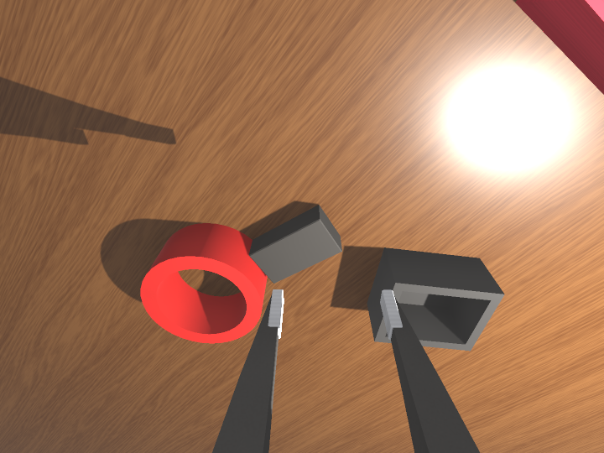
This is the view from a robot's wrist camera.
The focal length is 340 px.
**Question:** what is distance of the box at column 296, row 245 to the camera
[centimeters] Just the number.
**Answer:** 27.9

**Question:** what is distance of the point at column 125, row 318 to the camera
[centimeters] Just the number.
**Answer:** 36.7

**Question:** what is distance of the tray at column 435, row 310 to the camera
[centimeters] Just the number.
**Answer:** 33.9

**Question:** what is distance of the point at column 464, row 22 to the camera
[centimeters] Just the number.
**Answer:** 21.4

